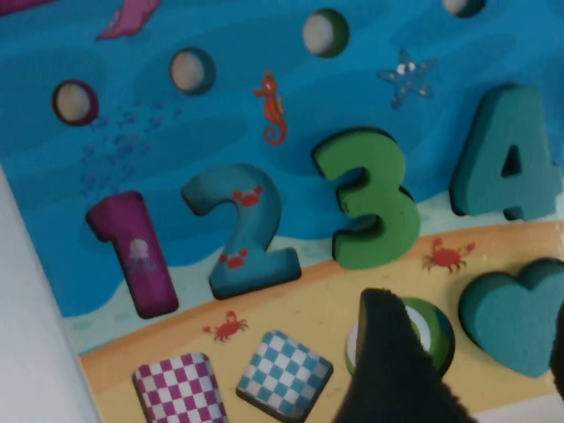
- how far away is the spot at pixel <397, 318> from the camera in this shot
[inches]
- It's about 3.8 in away.
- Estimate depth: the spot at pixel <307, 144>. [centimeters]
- About 15.3 cm.
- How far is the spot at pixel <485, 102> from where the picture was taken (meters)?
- About 0.151 m from the camera.
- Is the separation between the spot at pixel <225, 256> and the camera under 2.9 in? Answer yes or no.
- no
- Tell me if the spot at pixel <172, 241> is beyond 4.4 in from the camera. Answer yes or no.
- yes
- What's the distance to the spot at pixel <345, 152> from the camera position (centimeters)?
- About 14.8 cm.
